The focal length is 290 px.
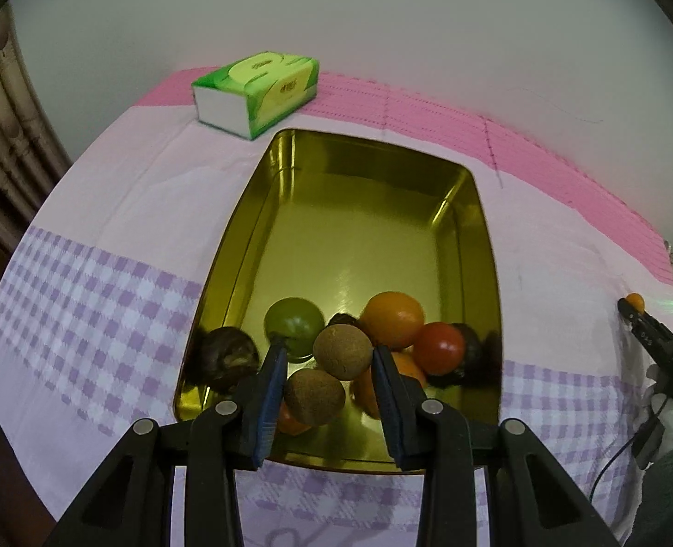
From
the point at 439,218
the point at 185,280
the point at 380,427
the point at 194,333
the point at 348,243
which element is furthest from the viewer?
the point at 439,218

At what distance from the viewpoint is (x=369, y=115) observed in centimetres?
33.4

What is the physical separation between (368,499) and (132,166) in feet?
1.28

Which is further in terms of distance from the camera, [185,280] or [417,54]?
[417,54]

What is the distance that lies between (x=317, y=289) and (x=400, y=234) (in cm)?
8.8

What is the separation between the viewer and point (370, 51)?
34.0 centimetres

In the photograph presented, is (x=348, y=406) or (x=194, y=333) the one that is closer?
(x=194, y=333)

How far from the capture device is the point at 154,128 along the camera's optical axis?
28.9 cm

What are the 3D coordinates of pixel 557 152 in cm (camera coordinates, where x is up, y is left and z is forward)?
(22.5, -40.8, 37.2)

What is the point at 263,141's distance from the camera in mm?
283

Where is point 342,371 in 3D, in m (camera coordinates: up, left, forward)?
(-0.039, -0.002, 0.110)

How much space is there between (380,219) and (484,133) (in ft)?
0.89

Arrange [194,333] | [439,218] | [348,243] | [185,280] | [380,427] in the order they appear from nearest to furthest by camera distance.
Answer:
[194,333], [380,427], [185,280], [348,243], [439,218]

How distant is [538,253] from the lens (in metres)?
0.26

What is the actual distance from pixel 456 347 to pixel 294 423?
10.0cm

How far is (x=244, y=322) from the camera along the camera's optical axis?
0.19m

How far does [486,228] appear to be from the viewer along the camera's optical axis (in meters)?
0.19

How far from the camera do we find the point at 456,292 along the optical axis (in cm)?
21.8

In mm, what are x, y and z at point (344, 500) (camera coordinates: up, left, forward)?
(-142, -6, 138)

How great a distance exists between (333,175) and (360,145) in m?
0.04

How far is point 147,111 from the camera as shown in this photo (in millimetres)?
312

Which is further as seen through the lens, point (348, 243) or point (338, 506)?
point (348, 243)

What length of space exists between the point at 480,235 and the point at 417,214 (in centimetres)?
7.0
